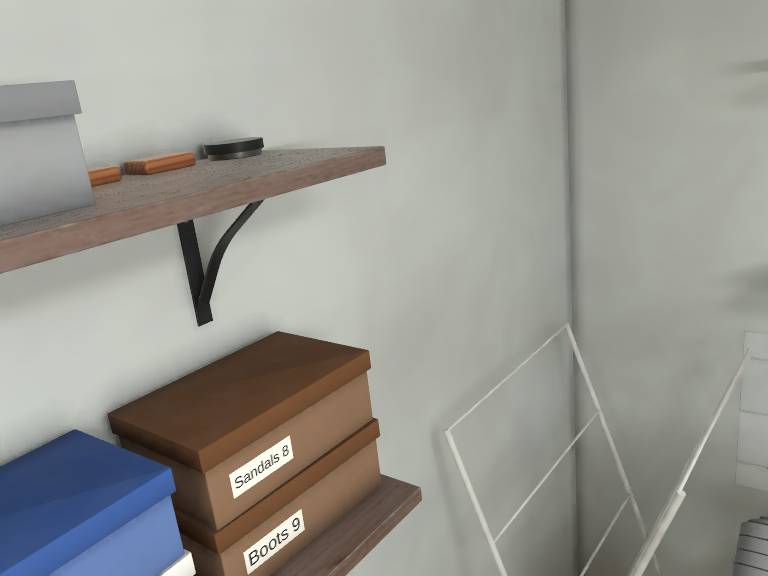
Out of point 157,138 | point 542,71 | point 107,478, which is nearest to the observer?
point 107,478

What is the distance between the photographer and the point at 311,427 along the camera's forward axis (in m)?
0.798

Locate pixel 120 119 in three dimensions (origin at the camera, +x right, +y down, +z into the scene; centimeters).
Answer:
(-30.1, -19.3, 75.7)

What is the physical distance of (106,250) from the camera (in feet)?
2.493

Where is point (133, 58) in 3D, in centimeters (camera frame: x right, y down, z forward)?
(-28.8, -26.4, 76.3)

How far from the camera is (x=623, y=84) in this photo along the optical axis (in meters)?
1.662

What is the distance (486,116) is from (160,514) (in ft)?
3.523

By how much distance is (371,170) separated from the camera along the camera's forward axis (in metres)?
1.130

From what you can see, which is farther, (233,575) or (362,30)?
(362,30)

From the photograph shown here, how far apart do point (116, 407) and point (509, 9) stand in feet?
3.845

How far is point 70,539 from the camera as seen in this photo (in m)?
0.562

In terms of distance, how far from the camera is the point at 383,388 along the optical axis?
4.011 ft

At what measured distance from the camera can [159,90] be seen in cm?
79.3

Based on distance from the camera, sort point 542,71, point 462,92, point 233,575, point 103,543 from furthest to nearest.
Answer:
point 542,71 > point 462,92 > point 233,575 > point 103,543

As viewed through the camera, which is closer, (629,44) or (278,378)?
(278,378)

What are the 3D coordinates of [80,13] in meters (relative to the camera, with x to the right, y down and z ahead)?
(-0.325, -0.294, 0.709)

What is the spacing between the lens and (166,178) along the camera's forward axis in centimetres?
68.6

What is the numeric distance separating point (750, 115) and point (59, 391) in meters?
1.522

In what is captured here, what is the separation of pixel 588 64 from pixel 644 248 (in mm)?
501

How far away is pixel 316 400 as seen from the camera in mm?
793

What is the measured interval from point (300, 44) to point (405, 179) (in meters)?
0.331

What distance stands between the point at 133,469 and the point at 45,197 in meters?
0.277

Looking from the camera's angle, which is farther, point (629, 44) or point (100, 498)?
point (629, 44)
